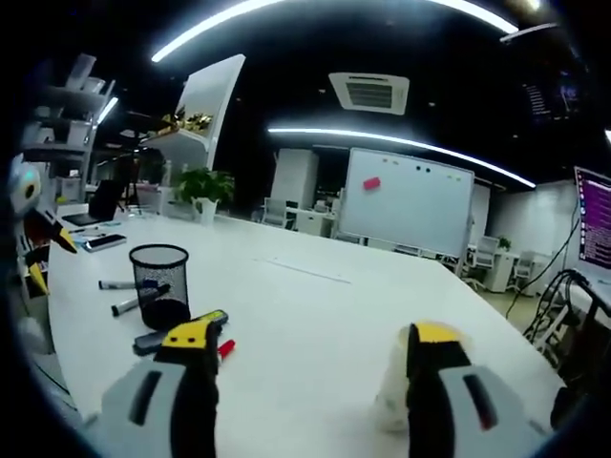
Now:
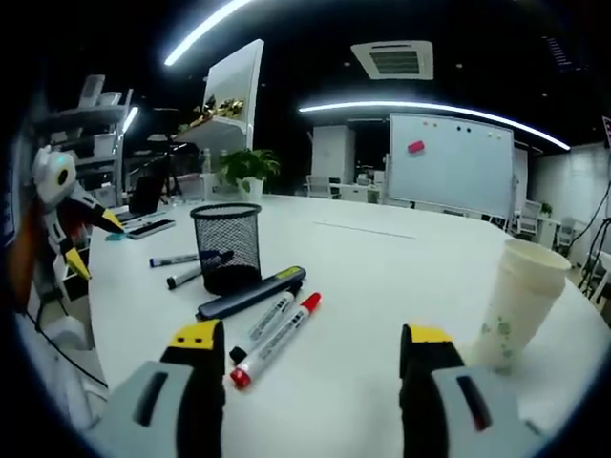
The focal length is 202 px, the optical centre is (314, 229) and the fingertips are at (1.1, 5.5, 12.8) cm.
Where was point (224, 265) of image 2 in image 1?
[160, 298]
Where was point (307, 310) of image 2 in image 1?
[221, 356]
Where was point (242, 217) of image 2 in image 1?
[171, 266]
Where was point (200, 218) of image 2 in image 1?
[137, 265]
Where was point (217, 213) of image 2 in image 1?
[150, 260]
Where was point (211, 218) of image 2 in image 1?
[145, 266]
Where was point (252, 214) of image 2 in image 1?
[181, 263]
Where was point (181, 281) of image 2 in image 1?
[123, 309]
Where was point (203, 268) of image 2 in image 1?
[141, 300]
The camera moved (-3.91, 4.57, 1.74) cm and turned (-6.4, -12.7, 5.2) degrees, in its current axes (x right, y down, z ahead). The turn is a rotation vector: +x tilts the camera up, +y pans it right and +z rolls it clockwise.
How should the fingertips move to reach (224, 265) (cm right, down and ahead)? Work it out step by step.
Match in image 1: (160, 298)
Lens distortion: too large to triangulate
Depth: about 20.4 cm
Right of the camera: about -9.8 cm
Down from the camera: about 4.0 cm
From the fingertips = (right, down, depth) - fingertips = (-9.8, 4.0, 20.4) - (1.1, 5.5, 12.8) = (-10.9, -1.5, 7.6) cm
Between the fingers? no
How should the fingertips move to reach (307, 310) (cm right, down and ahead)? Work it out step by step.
Match in image 1: (221, 356)
Lens distortion: too large to triangulate
Depth: about 18.5 cm
Right of the camera: about -0.6 cm
Down from the camera: about 7.9 cm
From the fingertips = (right, down, depth) - fingertips = (-0.6, 7.9, 18.5) - (1.1, 5.5, 12.8) = (-1.7, 2.4, 5.7) cm
Between the fingers? no
